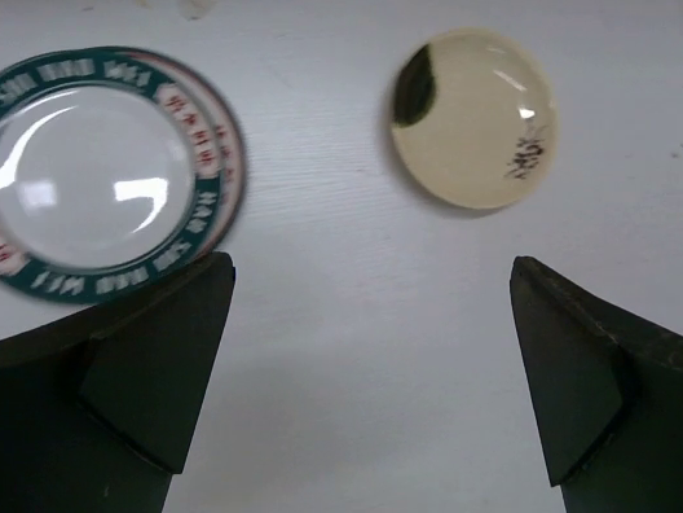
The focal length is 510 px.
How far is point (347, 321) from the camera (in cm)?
41.2
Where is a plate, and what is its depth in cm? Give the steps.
Pixel: (472, 108)
Endpoints: (474, 29), (474, 207)
Apparent span = 207 - 29 = 178 px
Real span: about 15.8 cm
Distance = focal length * real span / apparent span = 510 * 15.8 / 178 = 45.3 cm
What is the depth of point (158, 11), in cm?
39.5
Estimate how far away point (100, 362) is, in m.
0.09
